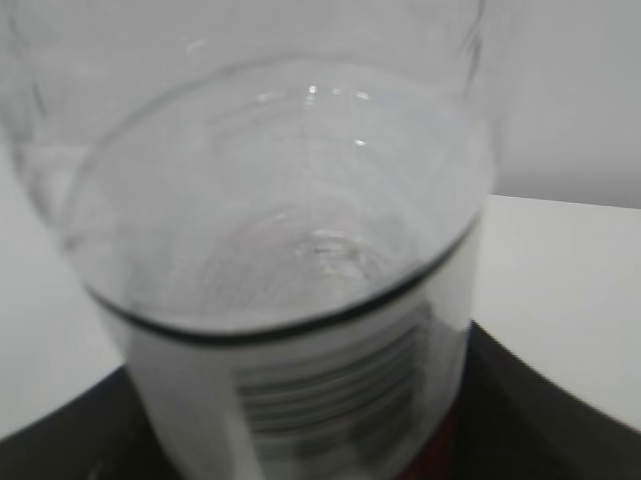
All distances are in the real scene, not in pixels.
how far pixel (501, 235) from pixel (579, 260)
0.051 m

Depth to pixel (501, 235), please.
0.347 m

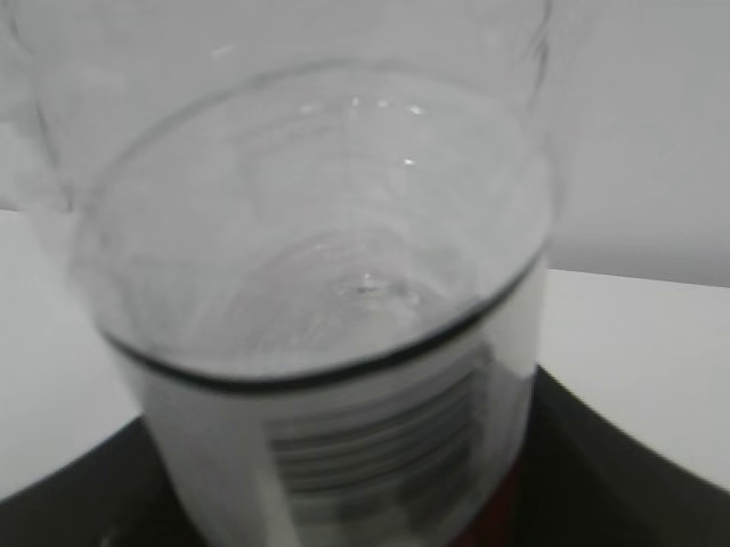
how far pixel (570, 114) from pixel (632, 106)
0.036 m

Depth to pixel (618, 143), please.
0.359 m

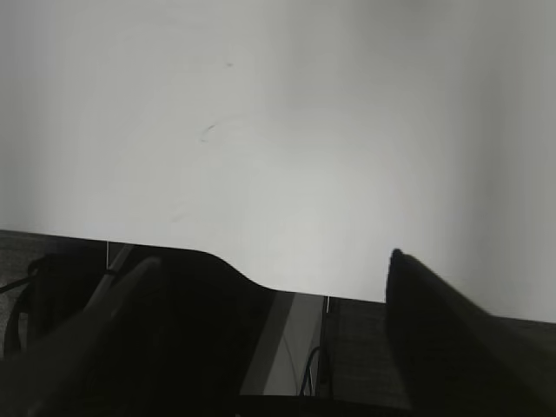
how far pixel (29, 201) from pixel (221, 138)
0.165 m

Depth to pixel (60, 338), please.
0.076 m

